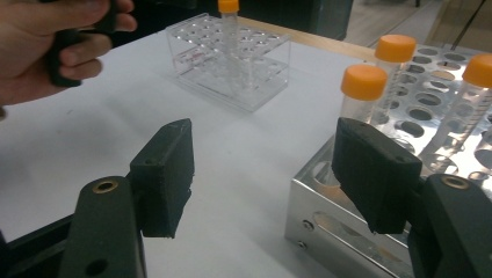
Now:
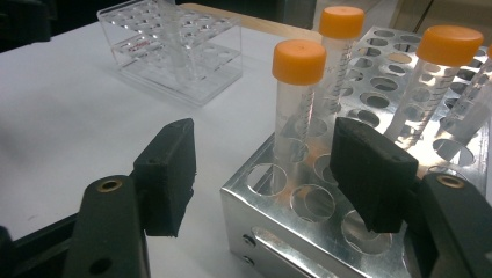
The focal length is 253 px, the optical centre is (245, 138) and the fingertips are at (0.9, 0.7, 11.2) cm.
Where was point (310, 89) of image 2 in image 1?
[370, 104]
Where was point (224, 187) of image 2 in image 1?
[294, 178]
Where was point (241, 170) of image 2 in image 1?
[307, 166]
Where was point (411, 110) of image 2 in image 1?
[454, 123]
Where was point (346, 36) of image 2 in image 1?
[399, 60]
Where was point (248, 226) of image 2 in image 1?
[311, 212]
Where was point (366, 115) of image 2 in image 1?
[409, 126]
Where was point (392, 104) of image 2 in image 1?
[436, 118]
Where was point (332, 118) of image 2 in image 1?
[381, 128]
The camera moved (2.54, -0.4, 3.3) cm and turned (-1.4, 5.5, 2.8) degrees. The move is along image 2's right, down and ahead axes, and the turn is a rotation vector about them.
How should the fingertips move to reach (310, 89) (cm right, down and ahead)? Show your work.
Match in image 1: (370, 104)
Lens distortion: small
With the camera's turn undone = (370, 104) rotated by (1.4, -5.5, -2.8) degrees = (340, 94)
Shift in x = 340 - 310 = 30 px
Pixels from centre = 340 - 245 = 95 px
Depth = (focal length * move right - pixels from centre * move ahead) / shift = (253 * 2.54 - 95 * 3.3) / 30 = (642.62 - 313.5) / 30 = 329.12 / 30 = 11.0 cm
Right of the camera = (x - centre x) * depth / focal length = (310 - 245) * 11.0 / 253 = 2.8 cm
Down from the camera = (y - centre y) * depth / focal length = (89 - 138) * 11.0 / 253 = -2.1 cm
From the fingertips = (right, down, depth) - fingertips = (2.8, -2.1, 11.0) - (0.9, 0.7, 11.2) = (1.9, -2.8, -0.2) cm
Between the fingers? no
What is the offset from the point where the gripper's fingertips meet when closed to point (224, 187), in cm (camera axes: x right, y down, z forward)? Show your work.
Match in image 1: (294, 178)
Lens distortion: small
With the camera's turn undone = (294, 178) rotated by (1.4, -5.5, -2.8) degrees = (271, 169)
Shift in x = 271 - 224 = 47 px
Pixels from centre = 271 - 245 = 26 px
Depth = (focal length * move right - pixels from centre * move ahead) / shift = (253 * 2.54 - 26 * 3.3) / 47 = (642.62 - 85.8) / 47 = 556.82 / 47 = 11.8 cm
Right of the camera = (x - centre x) * depth / focal length = (224 - 245) * 11.8 / 253 = -1.0 cm
Down from the camera = (y - centre y) * depth / focal length = (187 - 138) * 11.8 / 253 = 2.3 cm
From the fingertips = (right, down, depth) - fingertips = (-1.0, 2.3, 11.8) - (0.9, 0.7, 11.2) = (-1.9, 1.6, 0.6) cm
Between the fingers? maybe
